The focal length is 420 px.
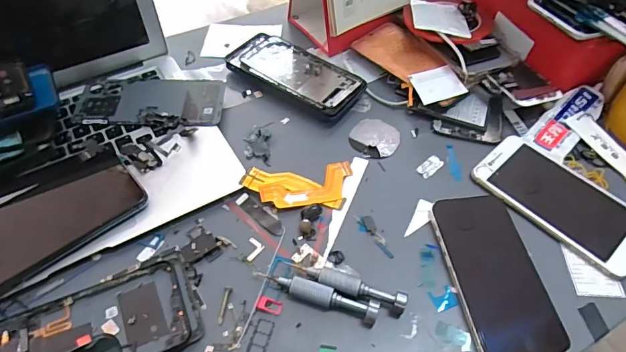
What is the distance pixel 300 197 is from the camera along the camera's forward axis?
40.6cm

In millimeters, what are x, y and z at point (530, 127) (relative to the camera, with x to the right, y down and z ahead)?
(240, -54, 470)

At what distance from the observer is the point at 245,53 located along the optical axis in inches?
20.31

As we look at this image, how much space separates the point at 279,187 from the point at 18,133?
25.7 centimetres

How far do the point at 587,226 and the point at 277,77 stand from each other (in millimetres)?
348

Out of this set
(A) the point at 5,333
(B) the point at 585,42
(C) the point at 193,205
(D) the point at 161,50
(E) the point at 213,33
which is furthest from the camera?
(E) the point at 213,33

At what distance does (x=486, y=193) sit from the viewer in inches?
16.30

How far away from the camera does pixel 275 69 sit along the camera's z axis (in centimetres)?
49.9

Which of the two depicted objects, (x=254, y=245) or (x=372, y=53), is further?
(x=372, y=53)

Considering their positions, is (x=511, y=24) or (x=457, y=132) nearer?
(x=457, y=132)

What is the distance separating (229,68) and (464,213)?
1.037ft

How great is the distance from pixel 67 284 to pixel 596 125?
0.547m

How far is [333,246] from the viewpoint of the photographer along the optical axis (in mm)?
380

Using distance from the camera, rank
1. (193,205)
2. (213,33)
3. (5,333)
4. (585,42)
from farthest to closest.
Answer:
(213,33) > (585,42) > (193,205) > (5,333)

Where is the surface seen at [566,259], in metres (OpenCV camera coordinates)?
(0.225, 0.074, 0.378)

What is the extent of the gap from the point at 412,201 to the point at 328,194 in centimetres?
8.2

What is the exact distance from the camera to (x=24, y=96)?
1.318 ft

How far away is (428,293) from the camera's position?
35.7 centimetres

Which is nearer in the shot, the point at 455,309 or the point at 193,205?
the point at 455,309

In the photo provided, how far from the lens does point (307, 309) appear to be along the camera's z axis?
0.346 metres

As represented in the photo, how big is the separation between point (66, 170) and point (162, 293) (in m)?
0.175

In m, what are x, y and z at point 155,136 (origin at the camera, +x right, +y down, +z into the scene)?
(-0.164, -0.041, 0.441)

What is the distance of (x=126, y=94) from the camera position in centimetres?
47.4
